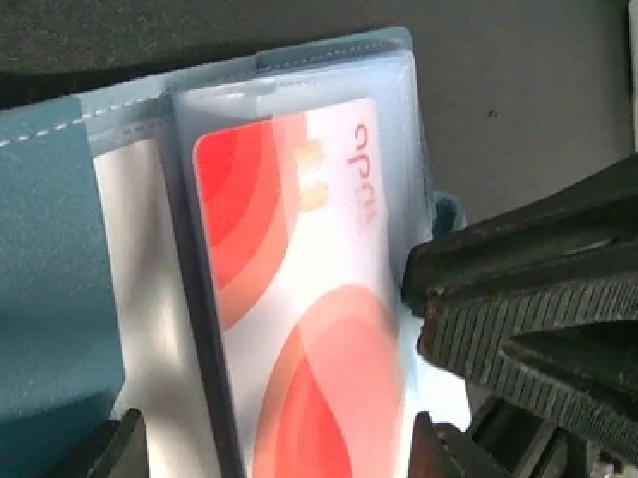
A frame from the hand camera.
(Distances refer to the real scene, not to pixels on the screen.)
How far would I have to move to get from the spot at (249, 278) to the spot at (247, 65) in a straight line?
about 3.8 centimetres

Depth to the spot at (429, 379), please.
about 15.9 centimetres

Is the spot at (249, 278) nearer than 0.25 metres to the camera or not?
yes

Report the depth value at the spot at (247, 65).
about 11.5 centimetres

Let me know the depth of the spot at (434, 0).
about 17.7 centimetres

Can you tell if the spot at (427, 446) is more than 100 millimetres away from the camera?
no

